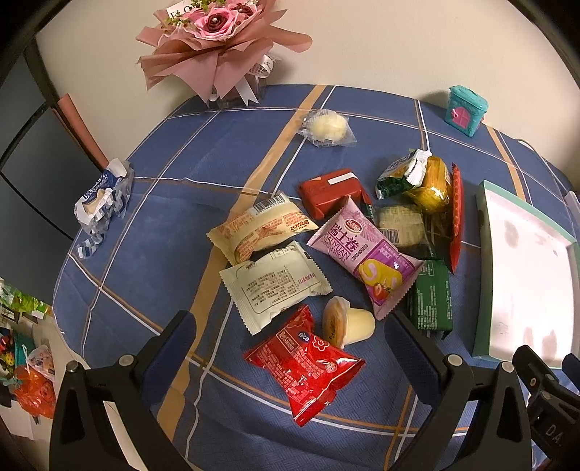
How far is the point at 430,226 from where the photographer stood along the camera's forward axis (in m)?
0.221

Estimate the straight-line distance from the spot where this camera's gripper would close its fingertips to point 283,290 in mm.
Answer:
61

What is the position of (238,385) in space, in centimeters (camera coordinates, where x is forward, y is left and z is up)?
(17.7, 4.7, -12.8)

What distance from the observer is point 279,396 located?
0.552ft

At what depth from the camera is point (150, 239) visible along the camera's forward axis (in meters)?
0.275

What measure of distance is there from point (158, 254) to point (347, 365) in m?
0.257

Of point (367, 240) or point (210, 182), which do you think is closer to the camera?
point (367, 240)

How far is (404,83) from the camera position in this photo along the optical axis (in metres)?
0.350

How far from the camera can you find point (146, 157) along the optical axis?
0.395m

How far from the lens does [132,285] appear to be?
0.803ft

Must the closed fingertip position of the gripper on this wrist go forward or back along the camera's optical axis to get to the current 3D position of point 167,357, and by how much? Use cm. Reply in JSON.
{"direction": "back", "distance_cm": 6.0}

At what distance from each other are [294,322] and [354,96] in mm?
461

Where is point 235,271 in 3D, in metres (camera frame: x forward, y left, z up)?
(0.200, 0.049, -0.021)

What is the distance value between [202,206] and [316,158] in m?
0.173

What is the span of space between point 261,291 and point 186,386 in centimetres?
13.3

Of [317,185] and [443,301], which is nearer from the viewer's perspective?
[443,301]

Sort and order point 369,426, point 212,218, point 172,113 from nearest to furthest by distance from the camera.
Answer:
point 369,426
point 212,218
point 172,113

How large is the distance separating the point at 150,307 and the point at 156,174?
0.257 metres

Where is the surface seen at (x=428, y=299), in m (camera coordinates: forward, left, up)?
(0.164, -0.122, -0.045)

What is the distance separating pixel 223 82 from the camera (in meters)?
0.308

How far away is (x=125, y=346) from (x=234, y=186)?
26.4 cm

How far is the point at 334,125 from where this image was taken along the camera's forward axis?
27.8 centimetres

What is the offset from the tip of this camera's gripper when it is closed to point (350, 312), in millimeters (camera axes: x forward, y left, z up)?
(31, -47, -14)

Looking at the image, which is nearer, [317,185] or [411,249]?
[411,249]

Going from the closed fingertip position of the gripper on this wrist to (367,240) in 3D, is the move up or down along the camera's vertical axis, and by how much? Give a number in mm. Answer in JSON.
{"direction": "up", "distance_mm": 42}

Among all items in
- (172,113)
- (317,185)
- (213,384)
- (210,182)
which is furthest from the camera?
(172,113)

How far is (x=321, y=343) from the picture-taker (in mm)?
152
